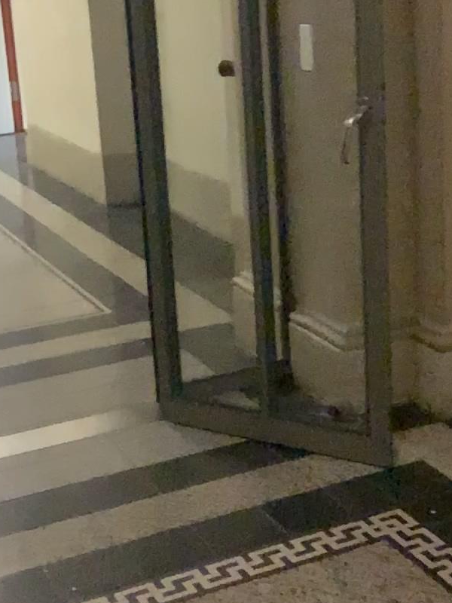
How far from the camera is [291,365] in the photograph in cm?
411

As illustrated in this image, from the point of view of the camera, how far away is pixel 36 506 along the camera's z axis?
11.0 ft

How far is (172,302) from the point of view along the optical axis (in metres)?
4.92

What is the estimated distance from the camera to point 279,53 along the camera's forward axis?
153 inches

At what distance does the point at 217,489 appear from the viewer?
3.41 meters

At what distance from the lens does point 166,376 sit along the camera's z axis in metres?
3.99

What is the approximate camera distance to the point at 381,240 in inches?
129

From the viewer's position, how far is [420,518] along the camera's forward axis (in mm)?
3185
